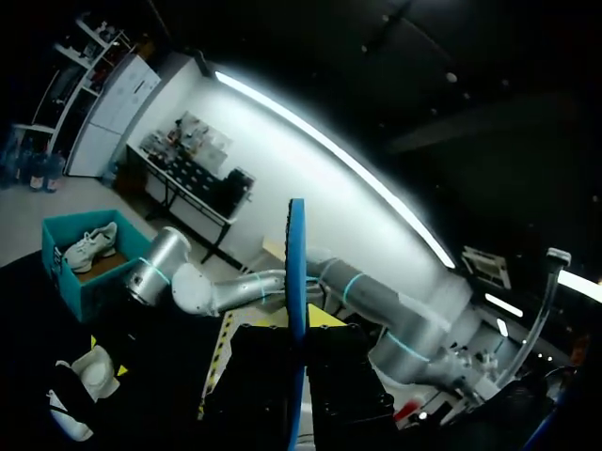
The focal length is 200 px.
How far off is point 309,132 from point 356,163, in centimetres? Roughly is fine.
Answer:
about 85 centimetres
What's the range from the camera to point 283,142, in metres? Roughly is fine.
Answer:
about 3.01 metres
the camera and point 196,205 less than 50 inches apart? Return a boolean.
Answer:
false
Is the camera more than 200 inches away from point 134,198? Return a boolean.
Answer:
false
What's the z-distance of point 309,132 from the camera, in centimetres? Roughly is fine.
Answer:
about 275 centimetres
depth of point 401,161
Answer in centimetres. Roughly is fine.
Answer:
about 306 centimetres
